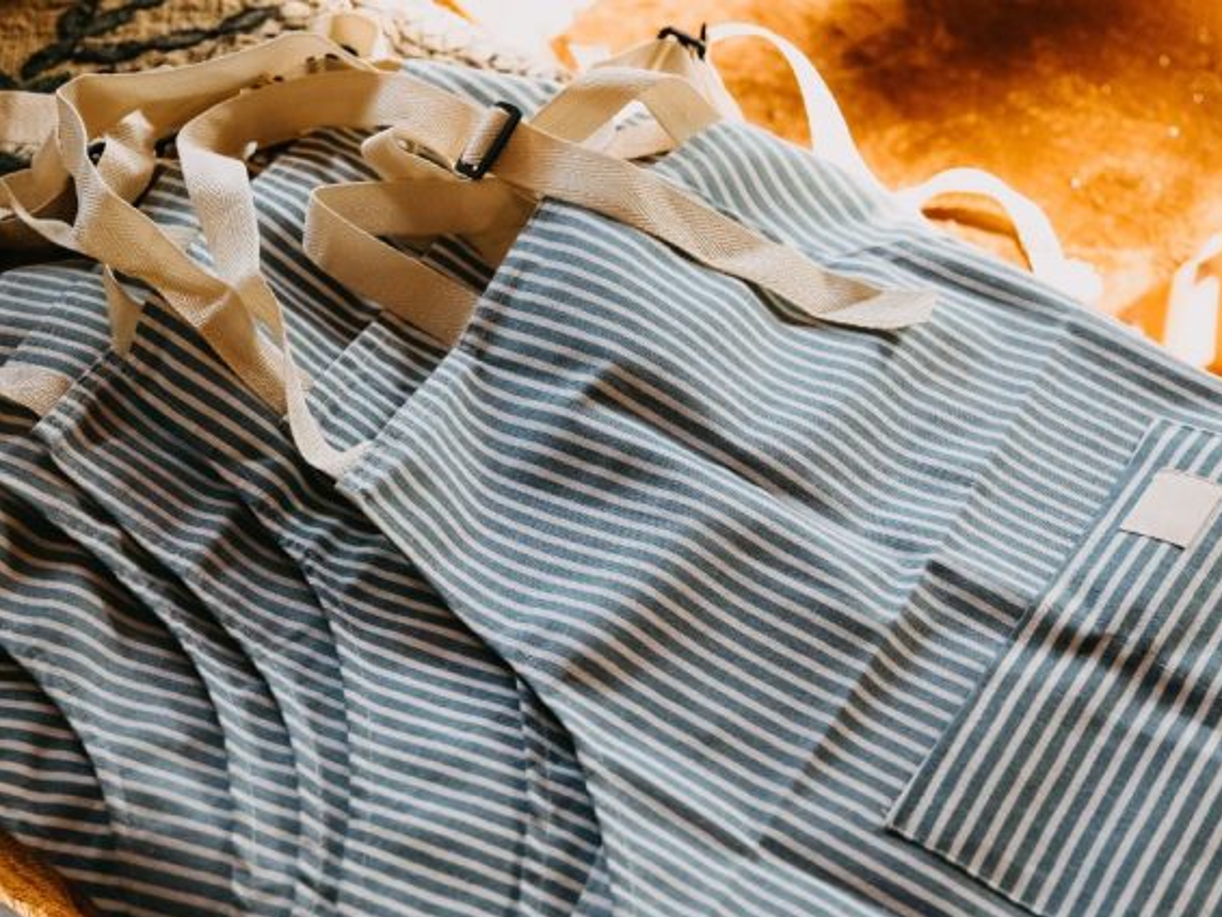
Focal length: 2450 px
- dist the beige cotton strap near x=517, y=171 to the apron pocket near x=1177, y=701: 38.6 centimeters
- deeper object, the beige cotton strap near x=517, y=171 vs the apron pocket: the beige cotton strap
